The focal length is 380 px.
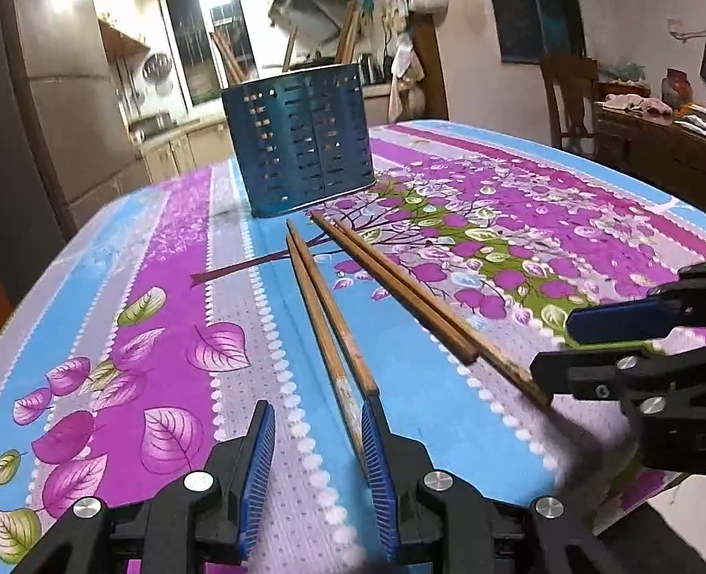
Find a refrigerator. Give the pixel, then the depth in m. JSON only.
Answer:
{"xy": [42, 75], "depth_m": 0.586}

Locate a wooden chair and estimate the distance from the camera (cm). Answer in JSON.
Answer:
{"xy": [571, 100], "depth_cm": 164.6}

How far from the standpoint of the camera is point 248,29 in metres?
2.957

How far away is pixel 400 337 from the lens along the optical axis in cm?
19.6

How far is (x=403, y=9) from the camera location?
1.335 meters

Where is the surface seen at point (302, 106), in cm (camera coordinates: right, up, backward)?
(-4.6, 17.8, -33.9)

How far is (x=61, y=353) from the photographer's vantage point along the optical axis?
22.5 centimetres

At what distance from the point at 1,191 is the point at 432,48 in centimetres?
167.9

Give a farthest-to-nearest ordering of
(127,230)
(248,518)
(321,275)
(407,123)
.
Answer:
(407,123) > (127,230) > (321,275) > (248,518)

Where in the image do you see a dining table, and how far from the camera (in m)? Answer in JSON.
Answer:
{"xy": [440, 444], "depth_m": 0.138}

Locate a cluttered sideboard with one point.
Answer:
[679, 143]

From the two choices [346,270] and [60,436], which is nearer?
[60,436]

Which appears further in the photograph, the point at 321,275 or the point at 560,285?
the point at 321,275

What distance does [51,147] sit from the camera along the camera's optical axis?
0.651 m

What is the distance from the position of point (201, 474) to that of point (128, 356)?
179 millimetres

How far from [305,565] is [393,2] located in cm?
190.0

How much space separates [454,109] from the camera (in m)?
1.549

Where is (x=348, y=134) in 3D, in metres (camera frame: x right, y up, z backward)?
(-0.003, 0.160, -0.375)

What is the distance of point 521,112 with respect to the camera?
1.674 m

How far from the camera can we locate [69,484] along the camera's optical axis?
0.128 meters

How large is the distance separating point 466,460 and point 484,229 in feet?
0.672
